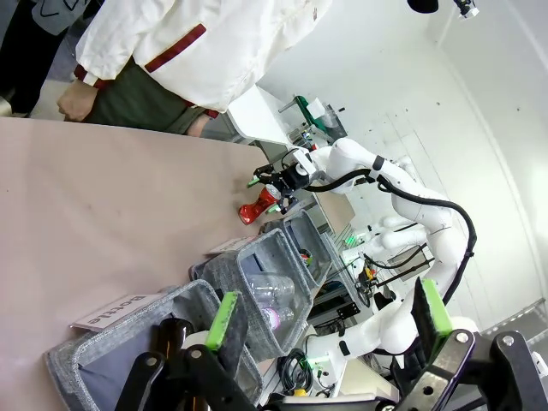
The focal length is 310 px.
### Estimate how far from the lens the spot at (366, 255) is. (Unit: cm) Just the number.
228.0

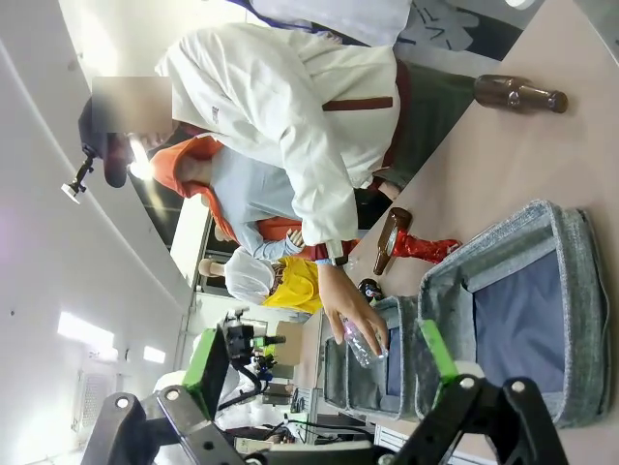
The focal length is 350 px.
### Estimate how far from the lens the spot at (49, 287) is. (Unit: cm) Just the number.
190.1

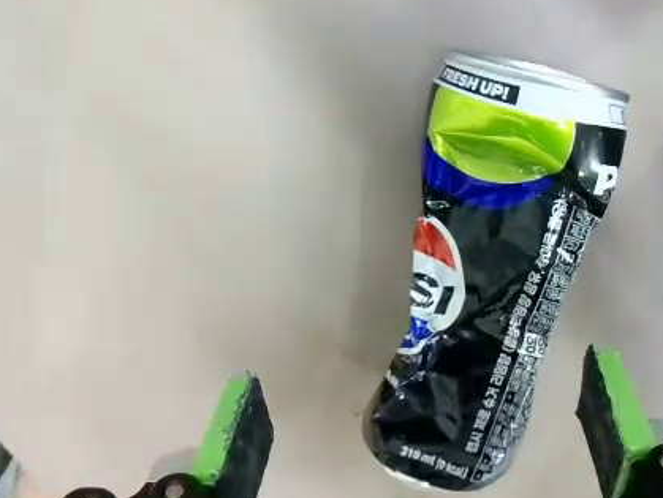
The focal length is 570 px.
### Estimate how far from the lens the spot at (318, 199) is. (Unit: cm) Just the number.
19.6

